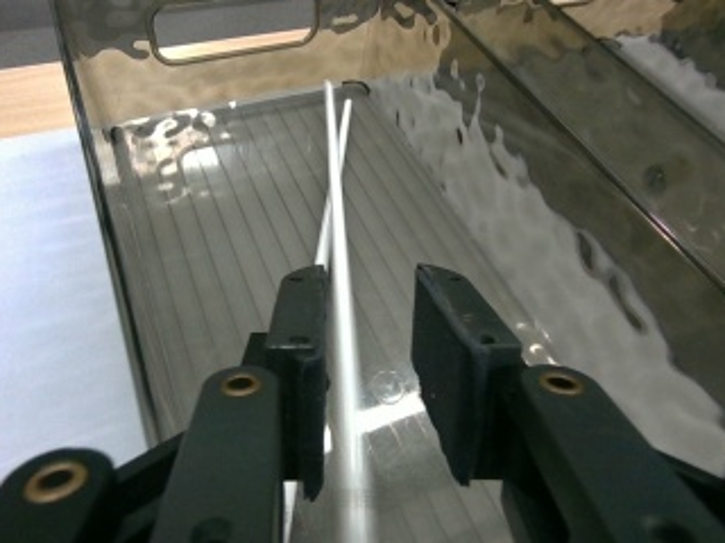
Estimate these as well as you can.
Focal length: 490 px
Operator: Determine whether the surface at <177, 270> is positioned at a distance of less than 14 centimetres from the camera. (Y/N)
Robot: N
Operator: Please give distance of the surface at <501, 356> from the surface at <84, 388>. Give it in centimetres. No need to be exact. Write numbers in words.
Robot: sixteen centimetres
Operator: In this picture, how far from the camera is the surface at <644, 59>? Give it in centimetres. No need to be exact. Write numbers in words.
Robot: thirty-five centimetres
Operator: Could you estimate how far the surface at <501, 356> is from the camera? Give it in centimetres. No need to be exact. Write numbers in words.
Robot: eight centimetres
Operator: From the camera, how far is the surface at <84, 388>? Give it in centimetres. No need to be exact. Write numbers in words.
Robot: seventeen centimetres
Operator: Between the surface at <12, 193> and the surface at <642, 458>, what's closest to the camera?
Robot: the surface at <642, 458>
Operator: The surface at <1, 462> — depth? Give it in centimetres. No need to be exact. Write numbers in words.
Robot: sixteen centimetres
